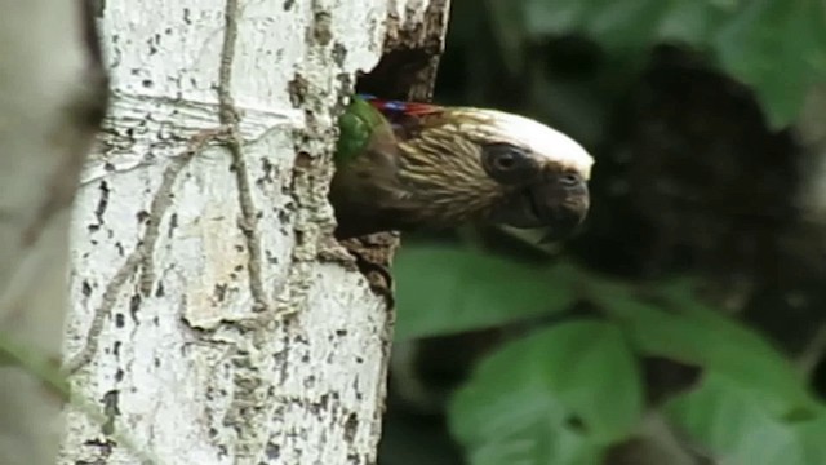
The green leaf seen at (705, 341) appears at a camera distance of 88.1 centimetres.
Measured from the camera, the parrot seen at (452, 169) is 76.9 centimetres away.
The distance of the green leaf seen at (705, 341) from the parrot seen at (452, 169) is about 14.5 centimetres.
